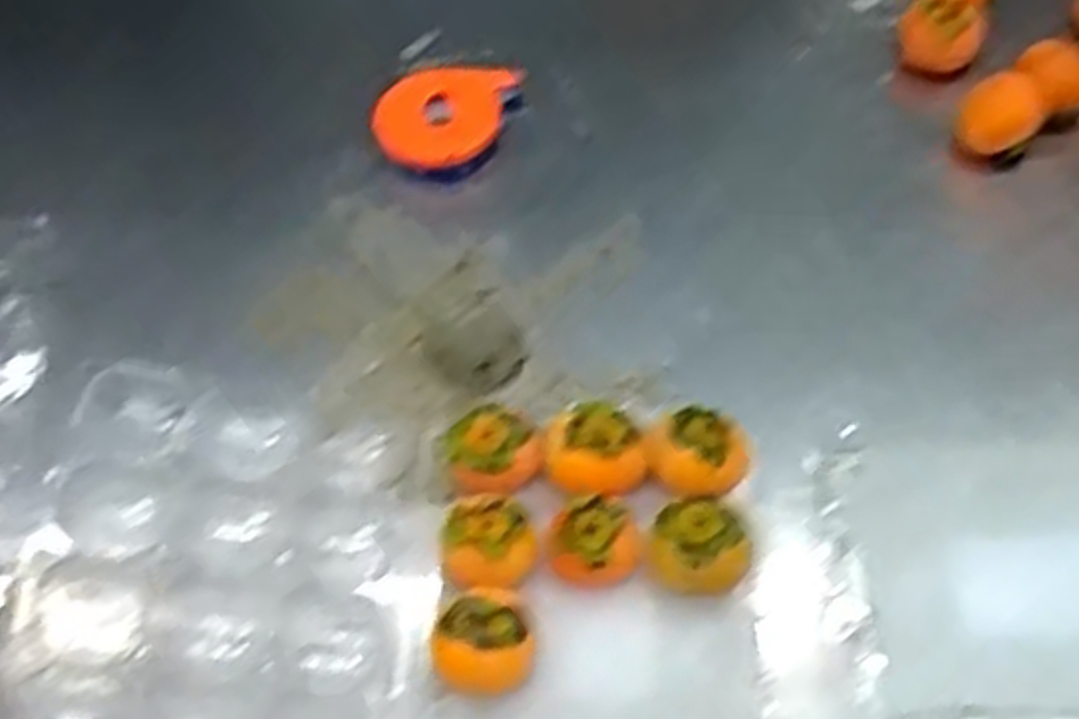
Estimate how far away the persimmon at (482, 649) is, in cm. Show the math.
Opposite edges: (482, 589), (482, 697)
True size ~ 5.1 cm
Size in the image = 697 - 589 = 108 px
Focal length ~ 1280 px
Depth = focal length * true size / size in the image = 1280 * 5.1 / 108 = 60.4 cm
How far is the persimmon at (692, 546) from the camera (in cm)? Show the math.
Opposite edges: (645, 546), (754, 546)
True size ~ 5.4 cm
Size in the image = 754 - 645 = 109 px
Depth = focal length * true size / size in the image = 1280 * 5.4 / 109 = 63.4 cm
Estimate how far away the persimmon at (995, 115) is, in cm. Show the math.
Opposite edges: (955, 116), (1048, 116)
True size ~ 5.7 cm
Size in the image = 1048 - 955 = 93 px
Depth = focal length * true size / size in the image = 1280 * 5.7 / 93 = 78.5 cm
